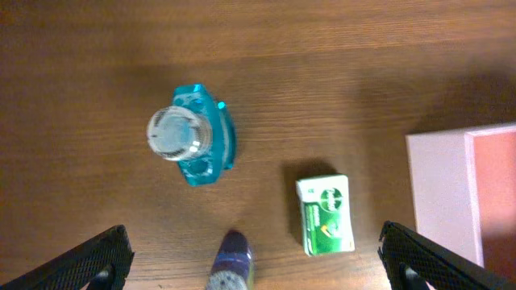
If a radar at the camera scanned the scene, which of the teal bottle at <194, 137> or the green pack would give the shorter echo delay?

the teal bottle

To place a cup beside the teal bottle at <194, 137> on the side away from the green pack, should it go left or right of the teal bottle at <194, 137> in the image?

left

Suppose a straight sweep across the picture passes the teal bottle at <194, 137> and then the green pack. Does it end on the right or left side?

right

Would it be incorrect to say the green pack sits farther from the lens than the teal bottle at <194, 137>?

no

